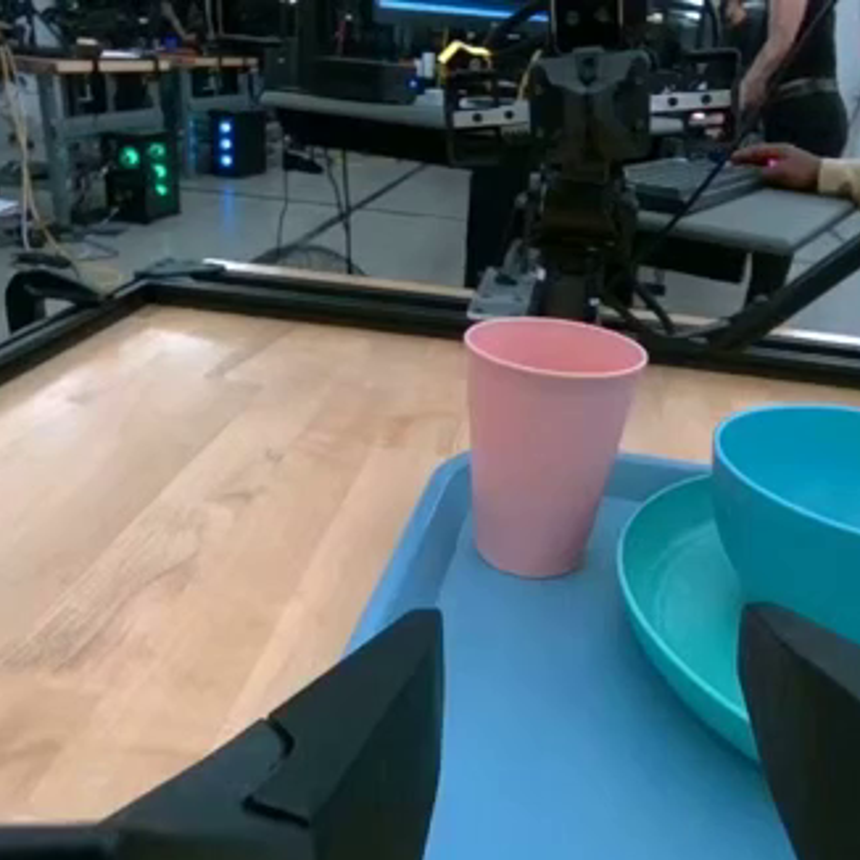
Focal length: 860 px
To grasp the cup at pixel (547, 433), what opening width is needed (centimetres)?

around 7.0 centimetres

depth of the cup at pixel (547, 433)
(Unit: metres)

around 0.381 metres

